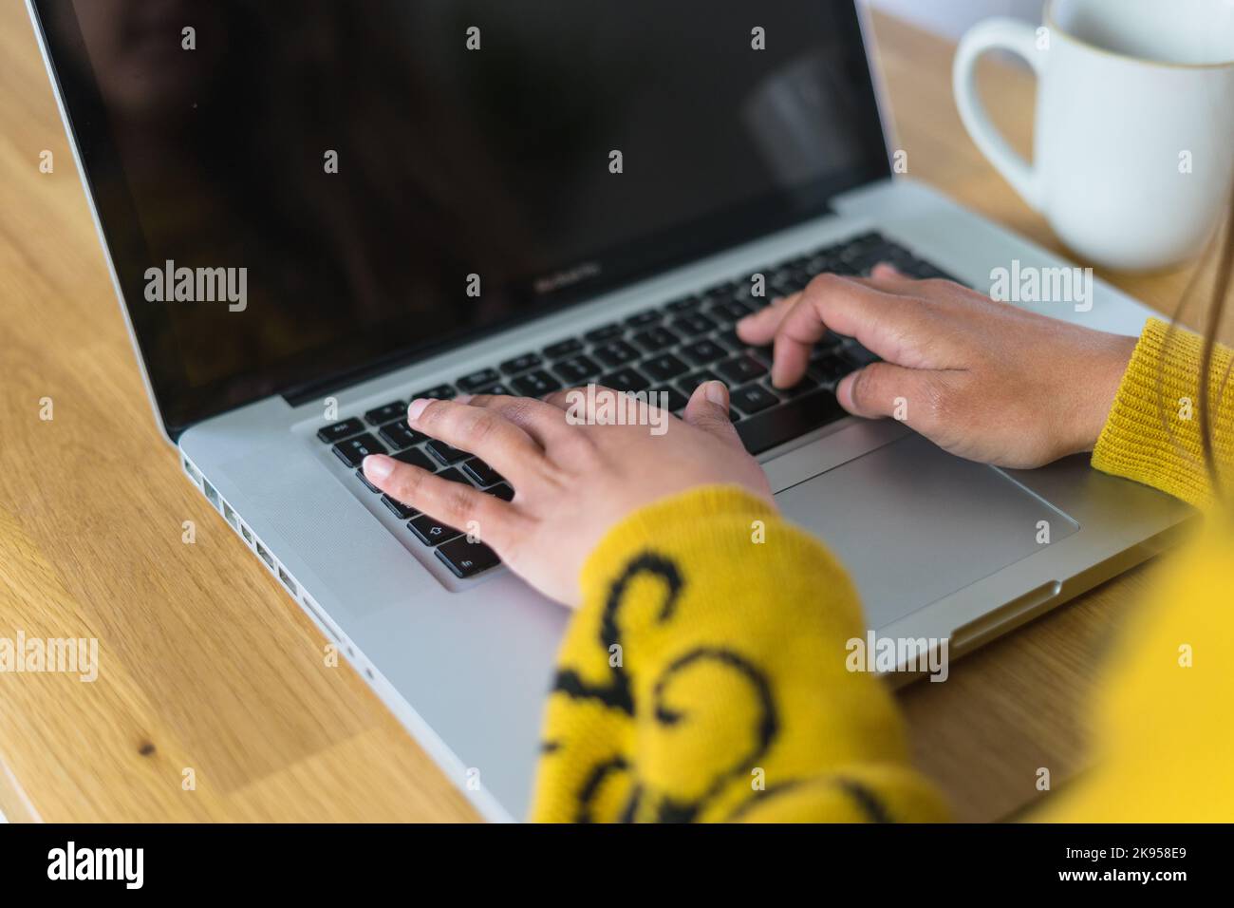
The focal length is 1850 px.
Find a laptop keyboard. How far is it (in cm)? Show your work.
Location: (633, 366)
Endpoints: (357, 480), (949, 277)
Size in pixels = √((949 - 357)² + (480 - 277)²) = 626 px
Physical size ≈ 23.0 cm
Depth = focal length · physical size / size in pixels = 1850 · 23.0 / 626 = 68.0 cm
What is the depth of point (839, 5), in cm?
76.1
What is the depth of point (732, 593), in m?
0.536
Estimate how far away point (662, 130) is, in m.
0.729
